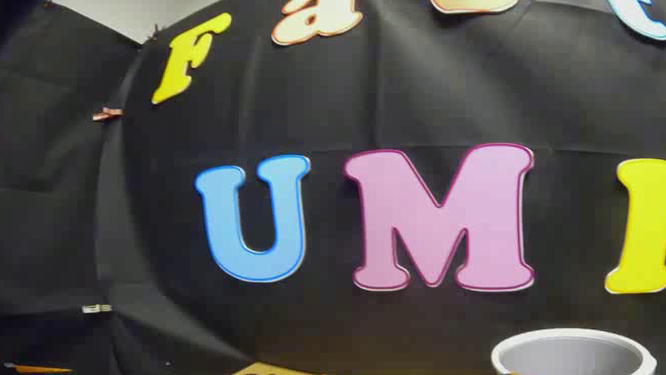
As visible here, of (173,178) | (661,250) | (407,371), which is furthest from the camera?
(173,178)

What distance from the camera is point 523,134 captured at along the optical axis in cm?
48.6

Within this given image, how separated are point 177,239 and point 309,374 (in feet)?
1.764

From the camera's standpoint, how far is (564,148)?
0.452 metres

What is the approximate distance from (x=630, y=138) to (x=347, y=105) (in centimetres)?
55.2

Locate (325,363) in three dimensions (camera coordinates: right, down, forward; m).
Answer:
(-0.042, 0.467, 0.671)

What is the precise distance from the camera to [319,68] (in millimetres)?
680

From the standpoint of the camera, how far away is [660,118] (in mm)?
363

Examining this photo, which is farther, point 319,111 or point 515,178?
point 319,111

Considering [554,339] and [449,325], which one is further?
[449,325]

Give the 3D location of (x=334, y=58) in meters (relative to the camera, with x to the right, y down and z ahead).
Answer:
(-0.014, -0.322, 0.665)

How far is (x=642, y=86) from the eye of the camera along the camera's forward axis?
38.4cm

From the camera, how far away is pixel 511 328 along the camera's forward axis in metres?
0.481

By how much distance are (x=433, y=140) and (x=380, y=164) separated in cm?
11.0

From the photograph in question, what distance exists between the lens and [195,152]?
0.812m

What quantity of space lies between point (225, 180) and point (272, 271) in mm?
264

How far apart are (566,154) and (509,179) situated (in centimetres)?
11.9

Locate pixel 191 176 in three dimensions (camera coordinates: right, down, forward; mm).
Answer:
(-380, -45, 809)

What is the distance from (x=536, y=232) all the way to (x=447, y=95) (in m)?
0.326

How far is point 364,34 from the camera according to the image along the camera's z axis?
63.8cm

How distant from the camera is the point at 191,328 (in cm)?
80.4

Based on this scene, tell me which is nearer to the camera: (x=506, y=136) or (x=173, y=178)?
(x=506, y=136)

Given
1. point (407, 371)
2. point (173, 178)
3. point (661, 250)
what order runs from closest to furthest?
point (661, 250), point (407, 371), point (173, 178)
